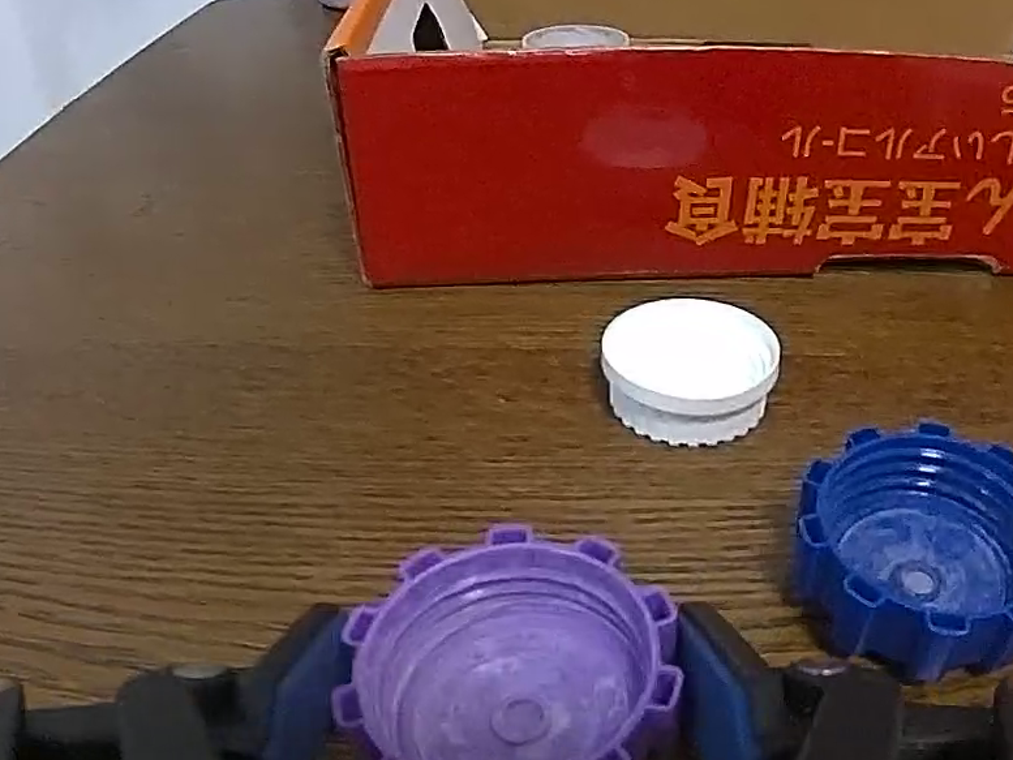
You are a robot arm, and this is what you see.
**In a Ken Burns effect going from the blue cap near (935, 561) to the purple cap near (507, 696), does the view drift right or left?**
left

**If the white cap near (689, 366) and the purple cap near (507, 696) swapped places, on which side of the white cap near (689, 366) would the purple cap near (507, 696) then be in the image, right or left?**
right

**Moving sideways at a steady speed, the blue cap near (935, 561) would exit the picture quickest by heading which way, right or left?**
right

